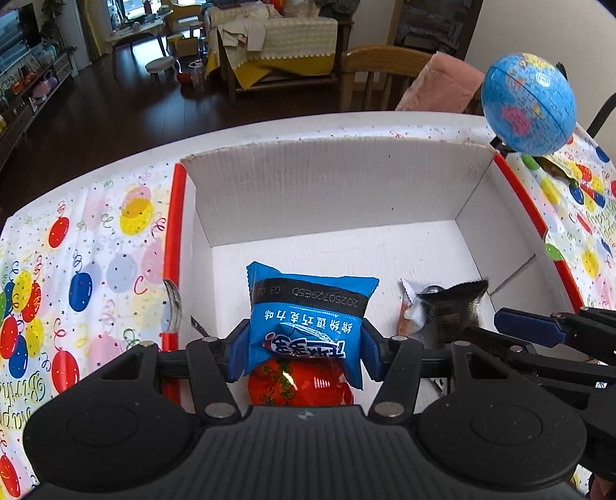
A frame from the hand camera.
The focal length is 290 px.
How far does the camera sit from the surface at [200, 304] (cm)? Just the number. 18.3
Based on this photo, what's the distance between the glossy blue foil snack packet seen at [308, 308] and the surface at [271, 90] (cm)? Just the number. 203.1
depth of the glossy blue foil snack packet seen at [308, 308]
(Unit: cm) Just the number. 13.1
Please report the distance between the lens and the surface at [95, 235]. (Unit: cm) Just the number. 26.5
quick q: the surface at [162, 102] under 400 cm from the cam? yes
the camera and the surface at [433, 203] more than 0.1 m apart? yes
